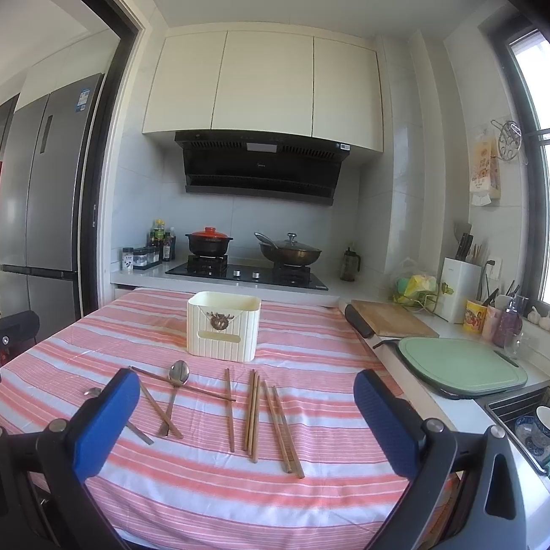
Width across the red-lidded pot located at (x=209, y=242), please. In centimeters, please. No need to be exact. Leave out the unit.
21
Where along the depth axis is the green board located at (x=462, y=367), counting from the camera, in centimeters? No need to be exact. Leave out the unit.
42
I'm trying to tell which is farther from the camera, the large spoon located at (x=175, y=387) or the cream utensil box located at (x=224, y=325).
cream utensil box
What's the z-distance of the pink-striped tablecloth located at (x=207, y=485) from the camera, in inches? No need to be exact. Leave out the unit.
10
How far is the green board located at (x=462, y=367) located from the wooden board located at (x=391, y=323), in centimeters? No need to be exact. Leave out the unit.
27
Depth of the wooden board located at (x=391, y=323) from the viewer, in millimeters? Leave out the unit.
675
